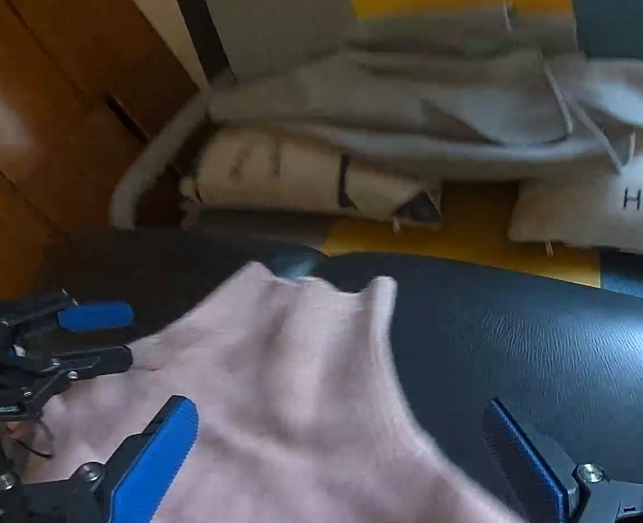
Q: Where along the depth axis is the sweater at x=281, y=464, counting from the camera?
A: 13.5 centimeters
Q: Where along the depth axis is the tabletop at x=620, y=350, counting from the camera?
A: 10.3 centimeters
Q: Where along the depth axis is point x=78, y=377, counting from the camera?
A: 16.4 centimeters
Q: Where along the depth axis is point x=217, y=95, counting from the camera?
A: 67.5 centimeters
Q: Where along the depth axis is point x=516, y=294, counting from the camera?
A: 14.4 centimeters
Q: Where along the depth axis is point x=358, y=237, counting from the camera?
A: 42.1 centimeters
